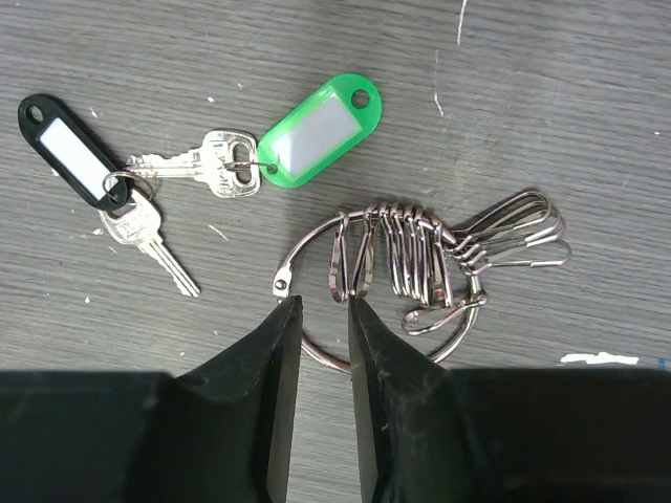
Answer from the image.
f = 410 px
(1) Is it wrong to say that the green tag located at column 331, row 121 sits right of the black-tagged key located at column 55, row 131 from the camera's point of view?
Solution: no
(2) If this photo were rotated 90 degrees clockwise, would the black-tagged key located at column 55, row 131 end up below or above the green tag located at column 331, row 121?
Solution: above
